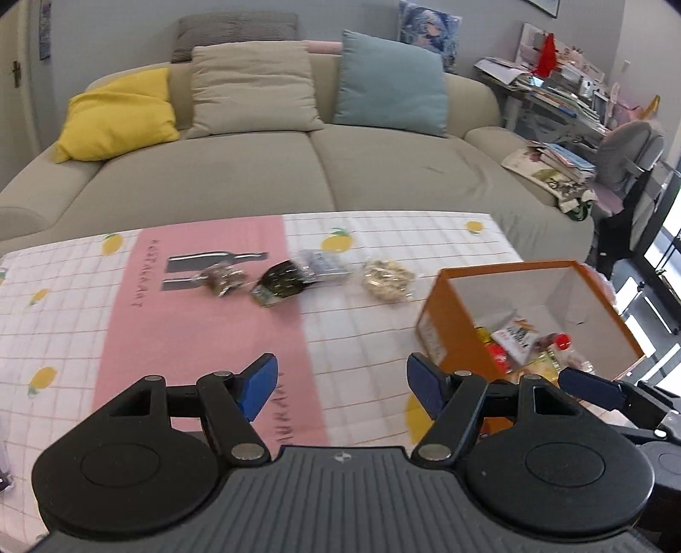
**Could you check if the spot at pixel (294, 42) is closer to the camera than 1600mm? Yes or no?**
Yes

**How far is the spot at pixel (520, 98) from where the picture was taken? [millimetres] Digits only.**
1228

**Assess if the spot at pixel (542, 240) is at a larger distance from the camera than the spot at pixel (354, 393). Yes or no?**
Yes

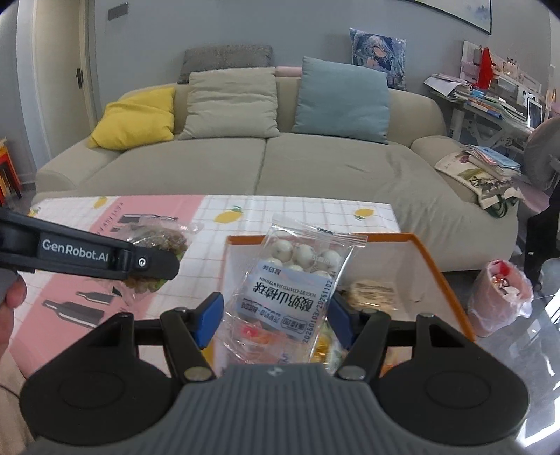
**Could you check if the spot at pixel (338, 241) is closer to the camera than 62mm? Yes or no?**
No

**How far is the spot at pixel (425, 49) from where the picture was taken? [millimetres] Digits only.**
1062

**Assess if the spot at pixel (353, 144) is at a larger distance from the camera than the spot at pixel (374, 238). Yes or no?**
Yes

